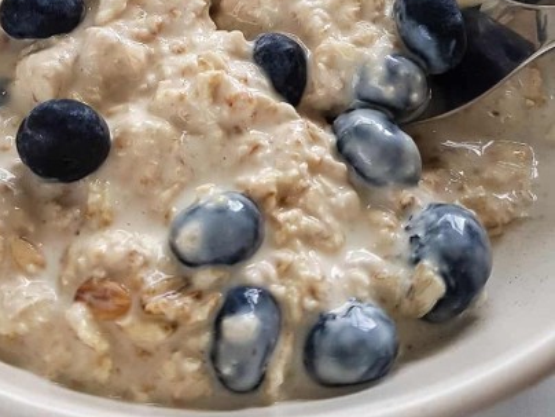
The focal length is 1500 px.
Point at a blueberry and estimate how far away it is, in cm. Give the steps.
Pixel: (451, 255)
Endpoints: (440, 204), (462, 311)
Span in pixels = sqrt((462 - 440)^2 + (311 - 204)^2) = 109 px
Real span: about 1.6 cm
Distance from the camera = focal length * real span / span in pixels = 1500 * 1.6 / 109 = 22.0 cm
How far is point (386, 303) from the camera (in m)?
0.220
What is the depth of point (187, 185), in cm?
22.9
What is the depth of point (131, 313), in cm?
21.7
